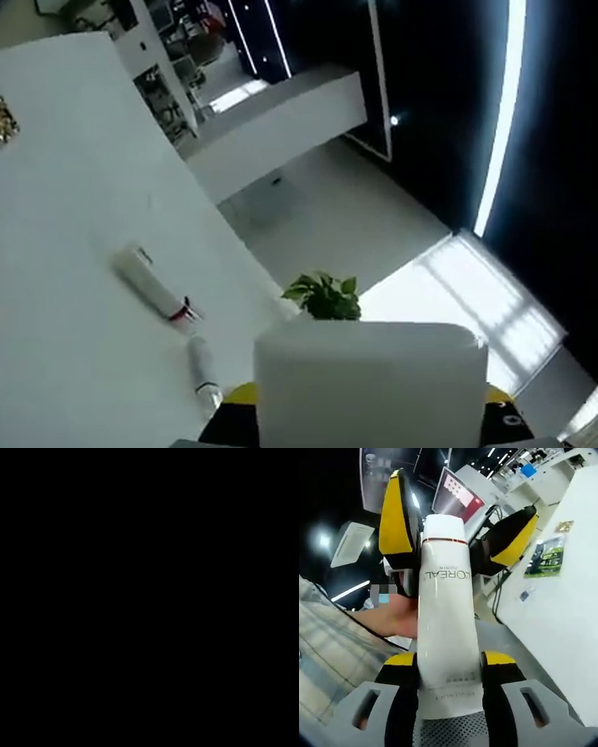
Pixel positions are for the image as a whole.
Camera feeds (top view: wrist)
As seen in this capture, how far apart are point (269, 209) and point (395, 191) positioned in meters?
1.605

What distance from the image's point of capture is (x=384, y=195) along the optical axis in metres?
3.309

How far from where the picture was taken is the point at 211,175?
288.0cm

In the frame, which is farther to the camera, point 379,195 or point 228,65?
point 228,65

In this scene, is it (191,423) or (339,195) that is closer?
(191,423)

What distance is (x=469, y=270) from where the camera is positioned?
8.081 ft

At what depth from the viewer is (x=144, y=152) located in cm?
66.4

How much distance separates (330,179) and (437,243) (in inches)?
63.76

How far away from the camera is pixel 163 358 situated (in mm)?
300

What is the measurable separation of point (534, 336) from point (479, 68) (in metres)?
2.521

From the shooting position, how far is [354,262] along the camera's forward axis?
2883 mm

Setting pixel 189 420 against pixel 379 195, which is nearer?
pixel 189 420

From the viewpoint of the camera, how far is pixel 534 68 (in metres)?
1.230

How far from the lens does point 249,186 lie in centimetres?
401.8

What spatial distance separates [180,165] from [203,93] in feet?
17.165

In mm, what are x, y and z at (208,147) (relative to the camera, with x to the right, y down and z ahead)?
(-928, -764, 2690)

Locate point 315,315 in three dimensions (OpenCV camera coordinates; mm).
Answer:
(61, 390, 1174)
